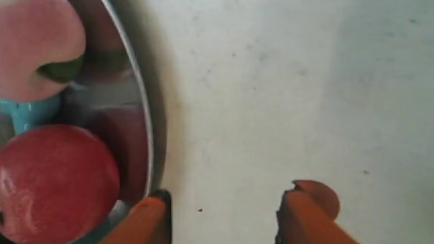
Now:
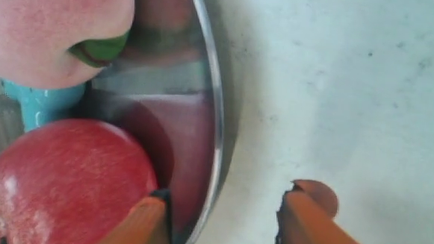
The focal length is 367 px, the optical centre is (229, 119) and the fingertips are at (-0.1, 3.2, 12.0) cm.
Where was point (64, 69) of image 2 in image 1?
[35, 85]
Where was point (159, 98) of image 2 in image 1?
[114, 107]
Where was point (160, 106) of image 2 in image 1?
[115, 113]
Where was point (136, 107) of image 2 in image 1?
[98, 115]
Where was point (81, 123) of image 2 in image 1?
[58, 128]
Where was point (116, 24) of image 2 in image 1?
[69, 51]
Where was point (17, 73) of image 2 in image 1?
[1, 91]
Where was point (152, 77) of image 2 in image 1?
[107, 92]
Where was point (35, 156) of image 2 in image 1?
[22, 153]
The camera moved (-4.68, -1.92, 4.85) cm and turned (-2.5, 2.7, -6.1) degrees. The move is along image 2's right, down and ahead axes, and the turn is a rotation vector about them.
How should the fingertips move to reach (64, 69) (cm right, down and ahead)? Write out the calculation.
Match in image 1: (35, 85)
Lens distortion: small
Corrected for the turn = (35, 85) rotated by (2.5, -2.7, 6.1) degrees = (17, 46)
Shift in x = 17 − 64 = -47 px
Pixels from centre = 17 − 229 = -212 px
Depth = (focal length × move right − pixels from centre × move ahead) ÷ shift = (367 × (-4.68) − (-212) × 4.85) ÷ (-47) = (-1717.56 − (-1028.2)) ÷ (-47) = -689.36 ÷ (-47) = 14.7 cm
Right of the camera = (x − centre x) × depth ÷ focal length = (64 − 229) × 14.7 ÷ 367 = -6.6 cm
Down from the camera = (y − centre y) × depth ÷ focal length = (69 − 119) × 14.7 ÷ 367 = -2.0 cm
From the fingertips = (right, down, depth) − fingertips = (-6.6, -2.0, 14.7) − (-0.1, 3.2, 12.0) = (-6.5, -5.2, 2.7) cm
Between the fingers? no
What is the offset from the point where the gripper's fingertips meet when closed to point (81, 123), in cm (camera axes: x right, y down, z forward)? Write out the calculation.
Match in image 1: (58, 128)
Lens distortion: small
Corrected for the turn = (58, 128) rotated by (2.5, -2.7, 6.1) degrees = (37, 92)
Shift in x = 37 − 81 = -44 px
Pixels from centre = 37 − 229 = -192 px
Depth = (focal length × move right − pixels from centre × move ahead) ÷ shift = (367 × (-4.68) − (-192) × 4.85) ÷ (-44) = (-1717.56 − (-931.2)) ÷ (-44) = -786.36 ÷ (-44) = 17.9 cm
Right of the camera = (x − centre x) × depth ÷ focal length = (81 − 229) × 17.9 ÷ 367 = -7.2 cm
Down from the camera = (y − centre y) × depth ÷ focal length = (123 − 119) × 17.9 ÷ 367 = 0.2 cm
From the fingertips = (right, down, depth) − fingertips = (-7.2, 0.2, 17.9) − (-0.1, 3.2, 12.0) = (-7.1, -3.0, 5.9) cm
Between the fingers? no
